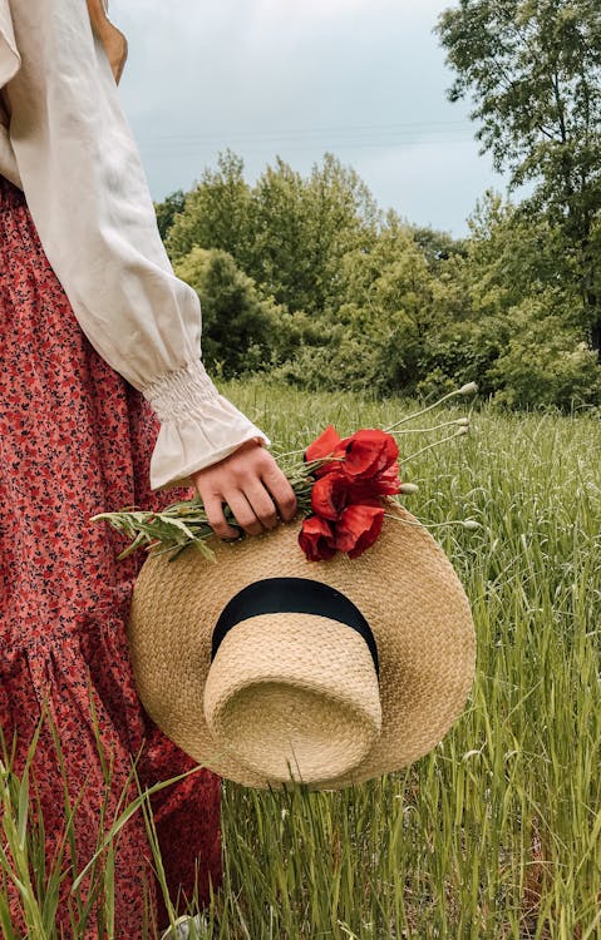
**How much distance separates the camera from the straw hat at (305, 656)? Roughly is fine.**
Approx. 142 cm

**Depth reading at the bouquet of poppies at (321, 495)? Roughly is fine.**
Approx. 146 cm

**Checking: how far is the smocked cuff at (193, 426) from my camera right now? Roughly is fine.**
Approx. 151 cm

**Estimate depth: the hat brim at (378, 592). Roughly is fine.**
Approx. 151 cm

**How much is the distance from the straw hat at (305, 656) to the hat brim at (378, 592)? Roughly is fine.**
Approx. 13 cm

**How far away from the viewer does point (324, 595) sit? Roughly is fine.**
Approx. 148 cm

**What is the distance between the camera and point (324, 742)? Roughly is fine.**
Approx. 148 cm

